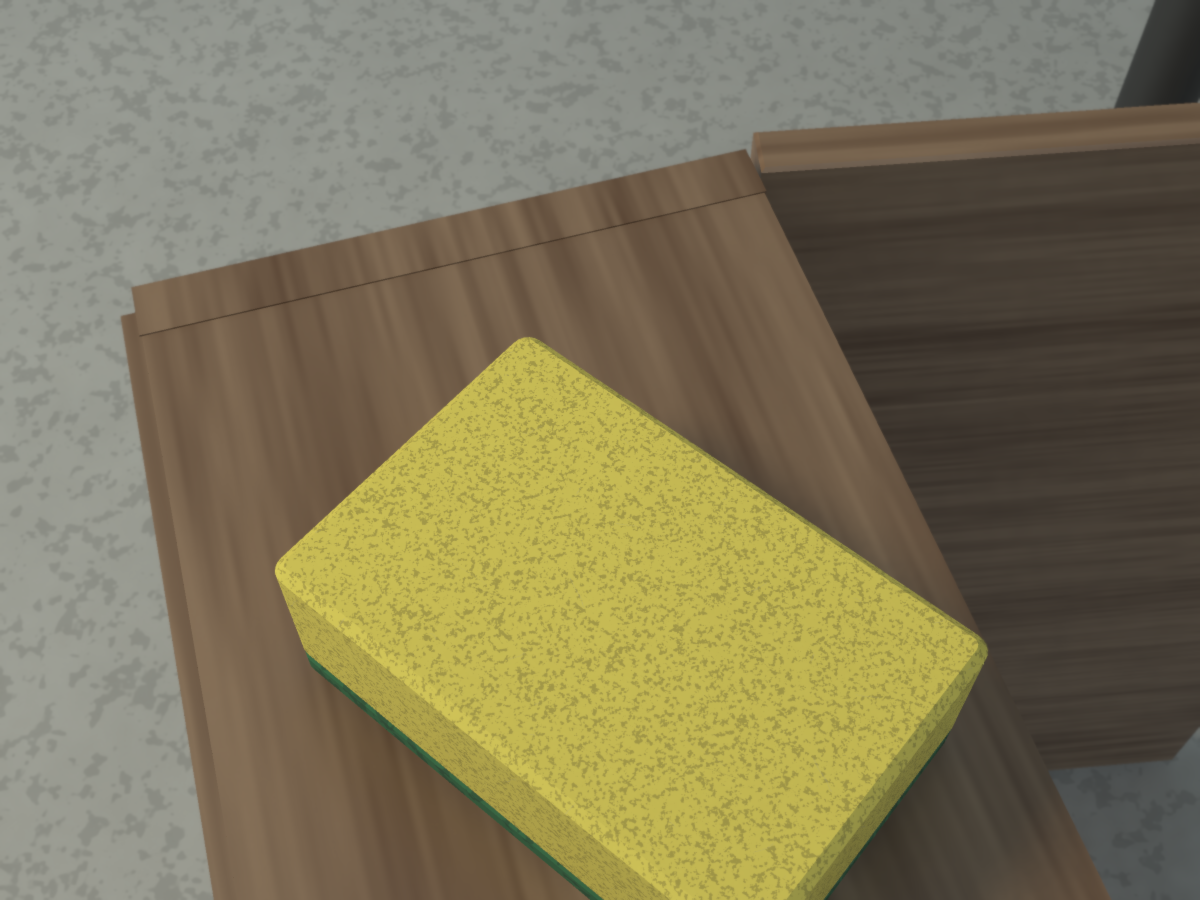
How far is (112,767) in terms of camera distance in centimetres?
74.8

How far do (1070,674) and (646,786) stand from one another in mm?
451

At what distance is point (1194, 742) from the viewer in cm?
75.3

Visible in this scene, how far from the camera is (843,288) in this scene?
40.7 centimetres

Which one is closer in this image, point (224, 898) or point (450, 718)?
point (450, 718)

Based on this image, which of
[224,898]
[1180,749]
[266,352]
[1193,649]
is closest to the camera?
[224,898]

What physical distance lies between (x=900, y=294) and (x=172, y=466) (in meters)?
0.20

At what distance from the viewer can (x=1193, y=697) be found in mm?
678

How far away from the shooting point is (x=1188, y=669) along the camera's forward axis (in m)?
0.65

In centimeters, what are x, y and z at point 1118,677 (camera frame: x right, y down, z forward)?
(22.6, 9.9, 65.1)

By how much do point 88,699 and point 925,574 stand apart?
1.897 feet

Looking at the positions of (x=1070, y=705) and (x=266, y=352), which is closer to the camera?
(x=266, y=352)

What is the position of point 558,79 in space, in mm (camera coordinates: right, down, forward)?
(-28, -253, 1017)

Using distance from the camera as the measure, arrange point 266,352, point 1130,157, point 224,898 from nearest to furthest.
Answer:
point 224,898
point 266,352
point 1130,157

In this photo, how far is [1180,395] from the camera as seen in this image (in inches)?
18.39

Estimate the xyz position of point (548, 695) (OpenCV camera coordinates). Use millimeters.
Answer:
(-9, 41, 248)

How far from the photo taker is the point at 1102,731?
704 millimetres

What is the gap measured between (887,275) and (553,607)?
0.19m

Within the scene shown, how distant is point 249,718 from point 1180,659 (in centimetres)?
47.6

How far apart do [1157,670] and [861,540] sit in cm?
39.6

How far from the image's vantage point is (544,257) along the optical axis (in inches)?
13.81

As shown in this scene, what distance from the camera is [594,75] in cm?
102.0
